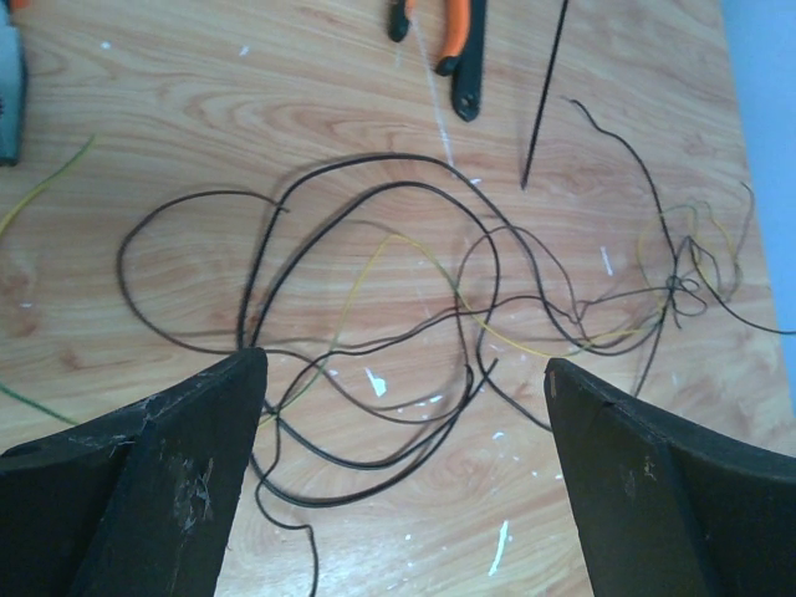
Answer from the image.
Whether the orange pliers near 457,34 is to the gripper's right.
1. Yes 2. No
1
From the fingertips, how far forward (along the gripper axis) is the orange pliers near 457,34?
1. 58.0cm 2. 26.7cm
2
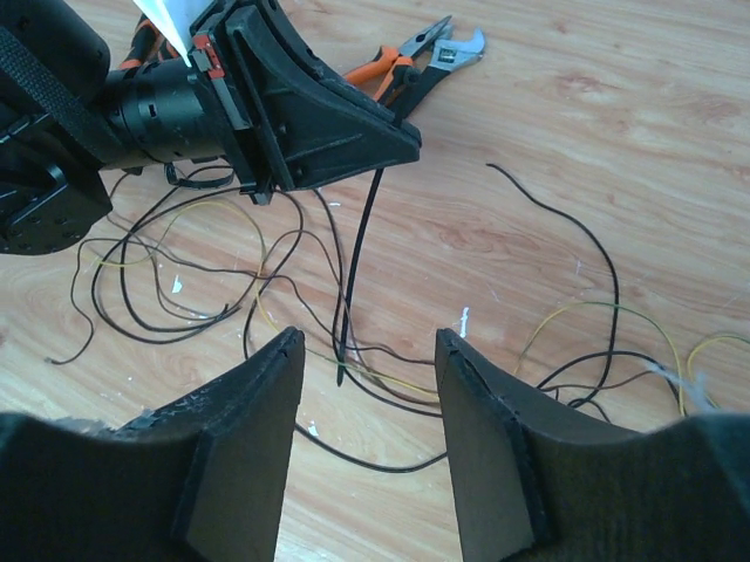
Whether the orange pliers near 391,57 is to the gripper's right.
1. Yes 2. No
1
From the fingertips, how far forward (along the gripper axis) is the orange pliers near 391,57?
1. 36.6cm 2. 15.9cm 3. 24.1cm
1
